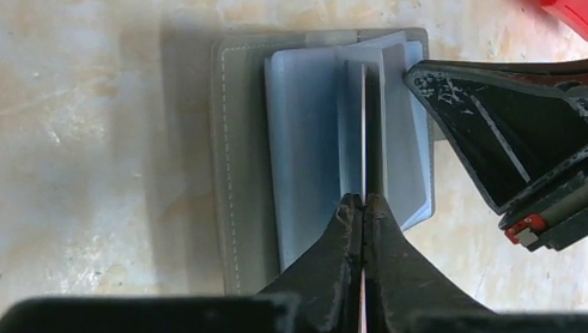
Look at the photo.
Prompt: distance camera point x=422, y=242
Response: Its depth is about 29.6 centimetres.

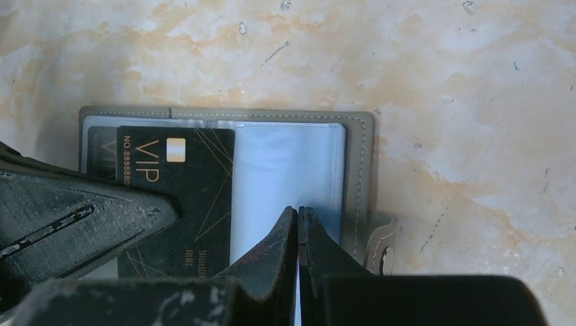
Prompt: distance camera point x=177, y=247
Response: Its depth is about 17.0 centimetres.

